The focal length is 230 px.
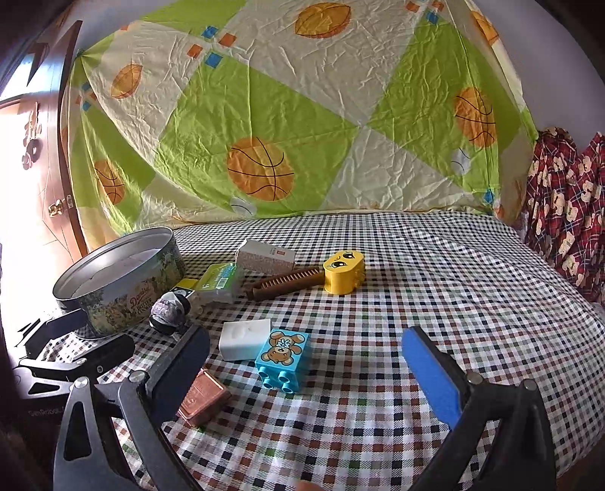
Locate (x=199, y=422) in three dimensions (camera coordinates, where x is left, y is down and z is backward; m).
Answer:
(0.077, 0.118, -0.125)

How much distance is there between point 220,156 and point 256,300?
383 mm

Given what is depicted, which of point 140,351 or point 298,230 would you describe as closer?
point 140,351

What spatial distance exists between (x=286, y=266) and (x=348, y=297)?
3.58 inches

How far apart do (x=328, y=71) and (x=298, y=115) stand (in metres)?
0.128

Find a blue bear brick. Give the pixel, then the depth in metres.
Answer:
(284, 357), 0.155 metres

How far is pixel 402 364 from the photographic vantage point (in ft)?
0.548

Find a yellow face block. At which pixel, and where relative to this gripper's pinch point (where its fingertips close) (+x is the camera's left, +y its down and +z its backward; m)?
(344, 274), offset (-0.043, -0.021, -0.128)

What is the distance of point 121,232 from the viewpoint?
58.9 centimetres

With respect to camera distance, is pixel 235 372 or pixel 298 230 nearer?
pixel 235 372

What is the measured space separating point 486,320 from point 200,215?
2.121 feet

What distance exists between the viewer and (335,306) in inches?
9.79

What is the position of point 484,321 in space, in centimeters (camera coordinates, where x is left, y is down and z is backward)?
(-18.9, 6.5, -18.5)

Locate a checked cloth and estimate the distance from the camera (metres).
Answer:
[435,287], 0.254 metres

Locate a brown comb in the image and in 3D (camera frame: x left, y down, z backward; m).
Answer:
[284, 283], at (0.025, 0.029, -0.277)

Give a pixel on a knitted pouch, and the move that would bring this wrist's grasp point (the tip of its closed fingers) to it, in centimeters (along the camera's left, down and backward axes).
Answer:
[168, 312], offset (12.9, 1.2, -5.8)

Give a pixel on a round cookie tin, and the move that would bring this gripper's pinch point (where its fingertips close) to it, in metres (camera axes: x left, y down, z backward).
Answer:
(121, 280), offset (0.220, -0.013, -0.083)

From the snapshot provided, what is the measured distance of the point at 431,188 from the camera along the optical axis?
472 millimetres

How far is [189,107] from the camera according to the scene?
41.6 cm

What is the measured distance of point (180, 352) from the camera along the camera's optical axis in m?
0.080

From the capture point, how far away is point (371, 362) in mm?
175

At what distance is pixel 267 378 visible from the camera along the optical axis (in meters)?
0.151

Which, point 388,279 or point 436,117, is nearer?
point 388,279
